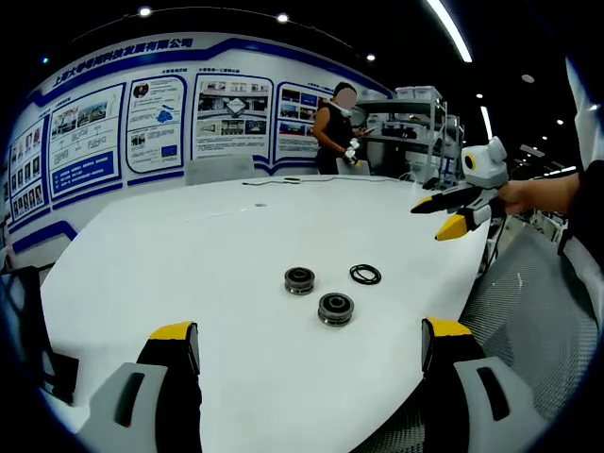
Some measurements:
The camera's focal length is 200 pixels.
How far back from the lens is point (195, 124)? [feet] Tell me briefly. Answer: That's 5.5 feet.
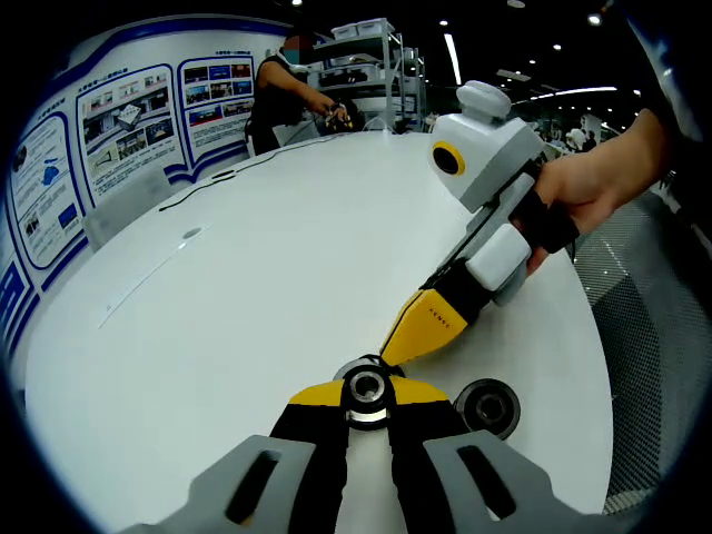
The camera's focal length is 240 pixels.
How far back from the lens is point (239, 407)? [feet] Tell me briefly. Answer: That's 0.4 feet.
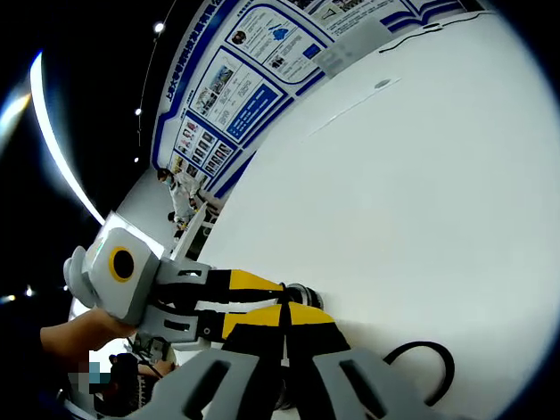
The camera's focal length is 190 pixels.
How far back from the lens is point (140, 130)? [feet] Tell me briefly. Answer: That's 9.1 feet.
